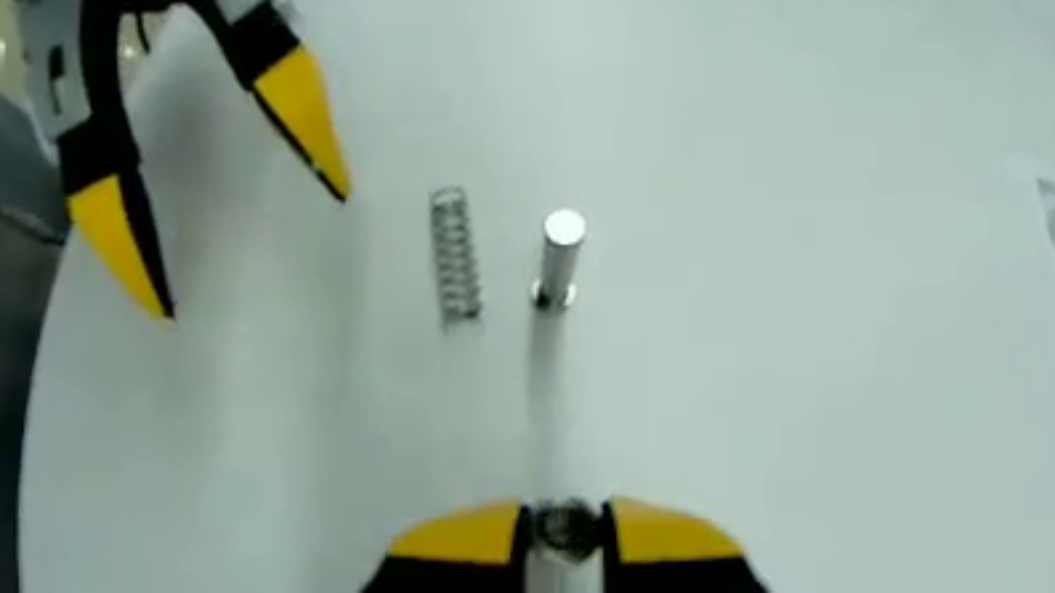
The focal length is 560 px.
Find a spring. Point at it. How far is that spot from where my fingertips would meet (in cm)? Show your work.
Where the fingertips would meet: at (584, 494), depth ≈ 12.5 cm
Spring: at (447, 206), depth ≈ 21.9 cm
Forward = object depth - fingertip depth = 21.9 - 12.5 = 9.4 cm
Right of the fingertips ≈ -5.2 cm
Down from the fingertips ≈ -7.5 cm
Straight-line distance = √(forward² + right² + down²) = √(9.4² + (-5.2)² + (-7.5)²) = 13.1 cm
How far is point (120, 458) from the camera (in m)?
0.163
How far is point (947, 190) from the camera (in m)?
0.267
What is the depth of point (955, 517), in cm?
18.5
